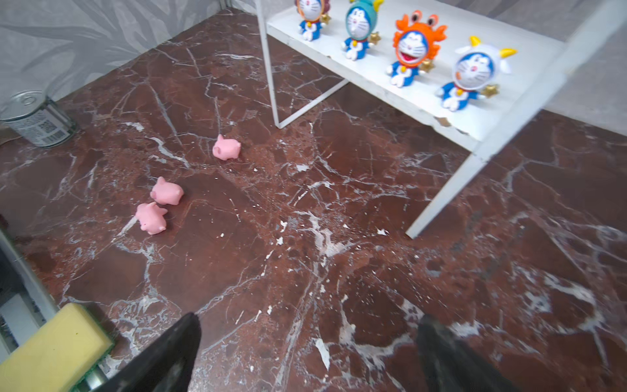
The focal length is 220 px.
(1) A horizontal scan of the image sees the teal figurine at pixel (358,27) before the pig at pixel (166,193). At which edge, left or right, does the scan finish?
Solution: left
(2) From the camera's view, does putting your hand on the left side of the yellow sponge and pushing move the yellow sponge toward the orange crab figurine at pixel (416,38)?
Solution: yes
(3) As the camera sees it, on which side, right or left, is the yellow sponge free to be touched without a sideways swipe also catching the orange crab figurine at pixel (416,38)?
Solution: left
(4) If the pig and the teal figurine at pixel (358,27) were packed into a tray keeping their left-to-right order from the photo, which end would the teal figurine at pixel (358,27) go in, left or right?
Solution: right
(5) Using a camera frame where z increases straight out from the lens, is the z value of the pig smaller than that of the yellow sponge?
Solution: no
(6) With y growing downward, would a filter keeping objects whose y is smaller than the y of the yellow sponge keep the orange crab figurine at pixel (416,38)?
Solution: yes
